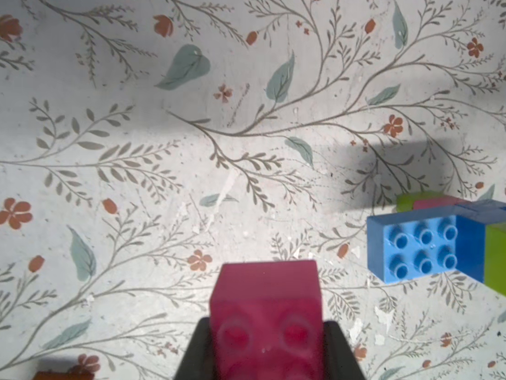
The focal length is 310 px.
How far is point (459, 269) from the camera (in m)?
0.18
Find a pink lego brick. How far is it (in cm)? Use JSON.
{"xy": [265, 300], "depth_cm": 8.4}
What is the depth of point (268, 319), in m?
0.08
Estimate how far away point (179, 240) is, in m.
0.20
